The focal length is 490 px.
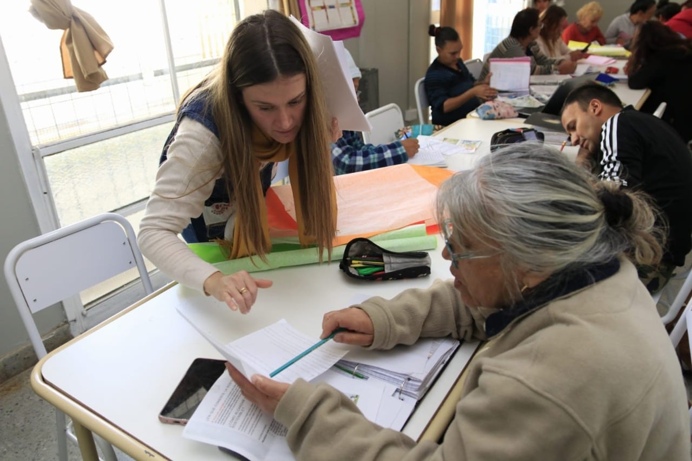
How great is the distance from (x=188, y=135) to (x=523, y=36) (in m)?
3.70

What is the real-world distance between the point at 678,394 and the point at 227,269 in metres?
1.03

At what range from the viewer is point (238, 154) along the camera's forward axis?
1.22 meters

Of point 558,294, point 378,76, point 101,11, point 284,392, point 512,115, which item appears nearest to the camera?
point 558,294

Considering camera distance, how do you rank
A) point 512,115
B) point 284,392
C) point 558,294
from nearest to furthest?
point 558,294
point 284,392
point 512,115

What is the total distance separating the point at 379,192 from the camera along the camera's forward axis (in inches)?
68.6

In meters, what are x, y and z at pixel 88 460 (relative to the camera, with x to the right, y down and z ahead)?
(-0.54, 0.49, 1.04)

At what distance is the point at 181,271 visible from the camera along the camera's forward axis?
3.84 feet

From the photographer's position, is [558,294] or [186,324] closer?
[558,294]

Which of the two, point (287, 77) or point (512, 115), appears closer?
point (287, 77)

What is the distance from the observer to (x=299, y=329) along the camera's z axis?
1.11 m

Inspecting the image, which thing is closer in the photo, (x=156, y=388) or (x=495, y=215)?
(x=495, y=215)

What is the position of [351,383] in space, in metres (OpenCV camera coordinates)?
(0.01, 0.29, 0.94)

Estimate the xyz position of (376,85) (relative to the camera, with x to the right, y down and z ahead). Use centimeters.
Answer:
(27, -129, 438)

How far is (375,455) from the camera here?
73 centimetres

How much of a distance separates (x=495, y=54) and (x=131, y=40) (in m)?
2.82

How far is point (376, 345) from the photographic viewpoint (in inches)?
39.1

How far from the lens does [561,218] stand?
68 centimetres

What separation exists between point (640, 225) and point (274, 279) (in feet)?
2.87

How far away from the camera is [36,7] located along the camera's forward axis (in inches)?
75.6

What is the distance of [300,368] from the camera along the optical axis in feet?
3.13

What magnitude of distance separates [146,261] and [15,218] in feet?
2.83

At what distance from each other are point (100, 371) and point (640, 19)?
6832 millimetres
